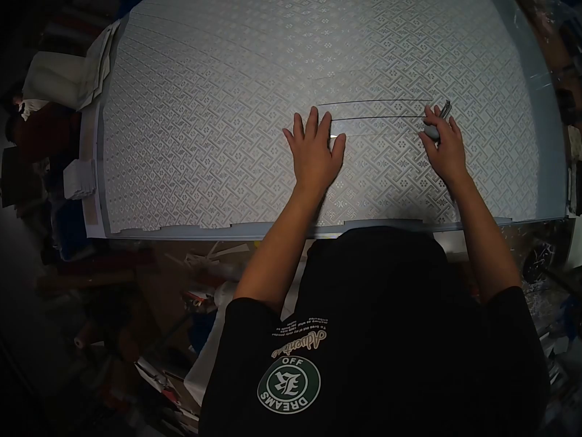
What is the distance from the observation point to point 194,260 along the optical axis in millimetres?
1807

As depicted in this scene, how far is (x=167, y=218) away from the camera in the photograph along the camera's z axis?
24.62 inches

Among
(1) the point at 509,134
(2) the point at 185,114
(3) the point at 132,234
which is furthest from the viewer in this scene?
(3) the point at 132,234

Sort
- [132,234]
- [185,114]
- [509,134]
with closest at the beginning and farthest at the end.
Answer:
[509,134] → [185,114] → [132,234]

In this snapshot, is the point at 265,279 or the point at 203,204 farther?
the point at 203,204

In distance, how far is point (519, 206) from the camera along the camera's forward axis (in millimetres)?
348

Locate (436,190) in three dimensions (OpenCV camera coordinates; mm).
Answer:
(321, -61, 417)

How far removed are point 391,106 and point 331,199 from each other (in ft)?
0.818

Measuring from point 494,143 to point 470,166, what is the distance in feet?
0.339

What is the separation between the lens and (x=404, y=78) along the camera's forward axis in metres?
0.382

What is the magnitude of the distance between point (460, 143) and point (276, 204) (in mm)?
440

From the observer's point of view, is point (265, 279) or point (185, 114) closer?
point (265, 279)

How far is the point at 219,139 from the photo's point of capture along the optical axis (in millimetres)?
523

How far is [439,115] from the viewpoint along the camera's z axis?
0.359 m

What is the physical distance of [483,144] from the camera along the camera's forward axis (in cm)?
35.7

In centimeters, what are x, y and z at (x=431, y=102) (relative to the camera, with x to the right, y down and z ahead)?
(30.9, -26.1, 37.7)

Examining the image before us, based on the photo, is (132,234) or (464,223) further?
(132,234)

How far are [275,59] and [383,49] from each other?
0.261m

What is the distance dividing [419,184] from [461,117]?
0.202m

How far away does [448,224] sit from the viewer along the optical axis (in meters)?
0.422

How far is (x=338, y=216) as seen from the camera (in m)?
0.487

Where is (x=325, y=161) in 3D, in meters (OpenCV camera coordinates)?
(0.065, -0.111, 0.421)

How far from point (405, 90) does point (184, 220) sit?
2.191ft
